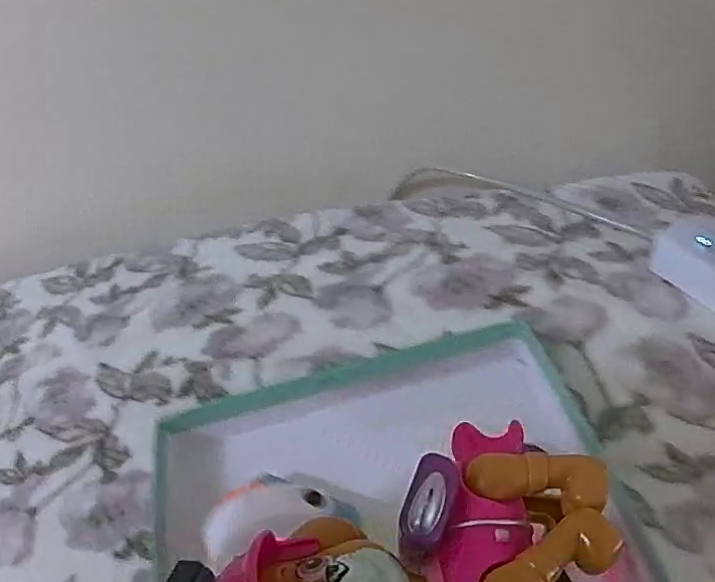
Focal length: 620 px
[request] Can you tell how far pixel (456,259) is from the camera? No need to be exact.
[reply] Roughly 47 centimetres from the viewpoint.
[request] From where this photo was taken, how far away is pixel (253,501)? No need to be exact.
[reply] Roughly 25 centimetres from the viewpoint.
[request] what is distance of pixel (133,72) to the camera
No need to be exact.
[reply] It's about 51 centimetres away.
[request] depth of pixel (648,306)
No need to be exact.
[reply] Approximately 40 centimetres.
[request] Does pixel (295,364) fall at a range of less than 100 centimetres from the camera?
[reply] Yes.
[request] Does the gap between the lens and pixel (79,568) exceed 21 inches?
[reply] No.
